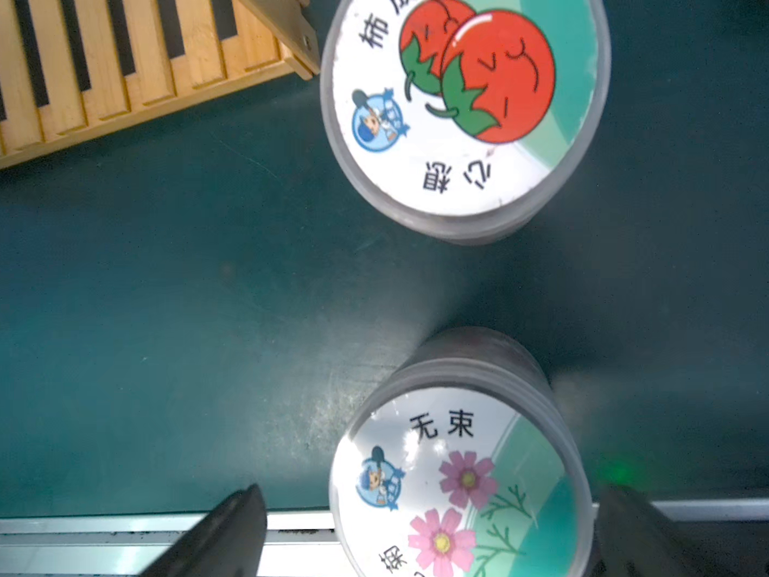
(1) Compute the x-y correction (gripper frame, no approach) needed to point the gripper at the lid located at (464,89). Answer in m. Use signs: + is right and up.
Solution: 0.010, 0.093
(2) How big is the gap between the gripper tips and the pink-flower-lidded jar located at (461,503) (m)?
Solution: 0.022
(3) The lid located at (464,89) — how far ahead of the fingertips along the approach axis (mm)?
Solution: 61
